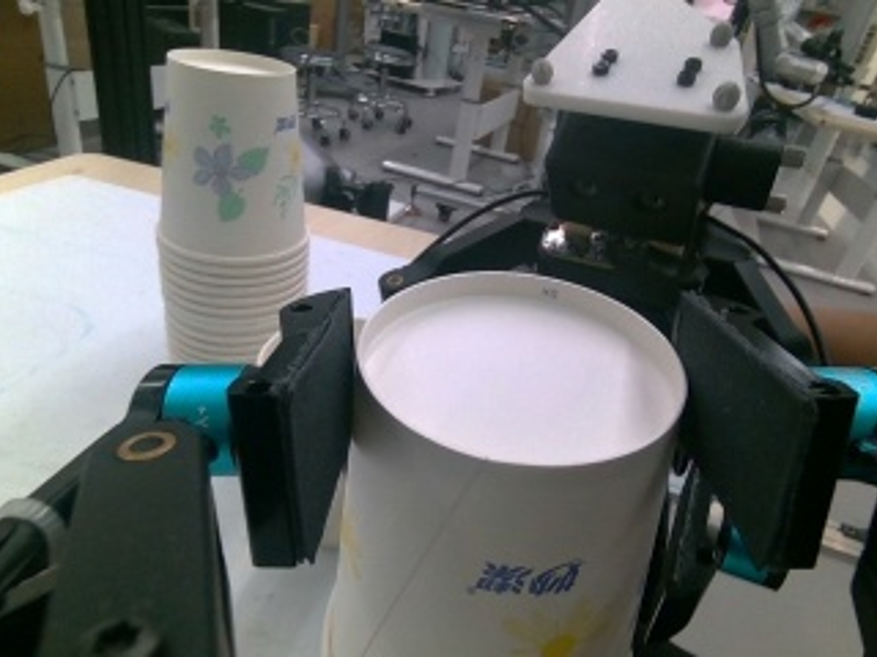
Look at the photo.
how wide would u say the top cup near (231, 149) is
Something like 6 cm.

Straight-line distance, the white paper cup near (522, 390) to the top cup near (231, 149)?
Around 21 cm, point to point.

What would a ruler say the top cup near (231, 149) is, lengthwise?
Looks like 9 cm.

